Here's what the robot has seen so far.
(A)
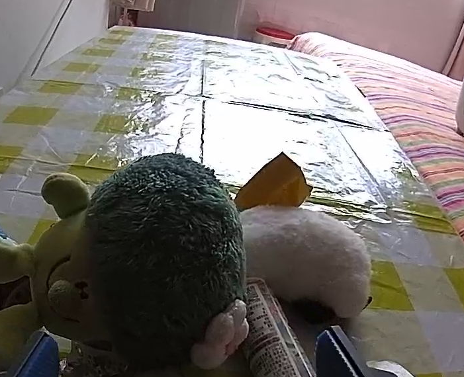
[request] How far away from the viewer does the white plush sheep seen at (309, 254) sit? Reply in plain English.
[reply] The white plush sheep seen at (309, 254) has a depth from the camera of 23.3 cm.
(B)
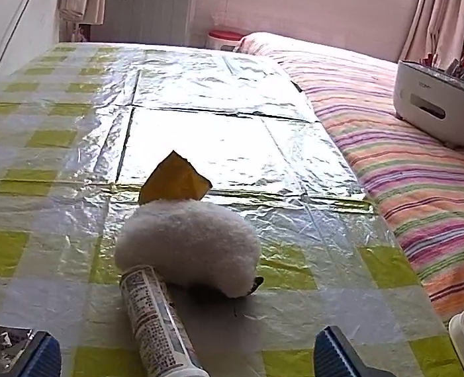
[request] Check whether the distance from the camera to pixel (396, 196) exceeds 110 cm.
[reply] no
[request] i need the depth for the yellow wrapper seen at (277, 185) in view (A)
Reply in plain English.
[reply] Relative to the camera, the yellow wrapper seen at (277, 185) in view (A) sits at a depth of 28.5 cm.
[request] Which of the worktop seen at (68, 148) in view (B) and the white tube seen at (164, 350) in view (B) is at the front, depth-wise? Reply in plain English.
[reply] Of the worktop seen at (68, 148) in view (B) and the white tube seen at (164, 350) in view (B), the camera is closer to the white tube.
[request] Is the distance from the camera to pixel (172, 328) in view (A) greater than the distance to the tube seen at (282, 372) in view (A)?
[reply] no
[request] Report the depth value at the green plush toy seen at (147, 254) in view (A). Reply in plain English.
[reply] The camera is separated from the green plush toy seen at (147, 254) in view (A) by 14.1 cm.
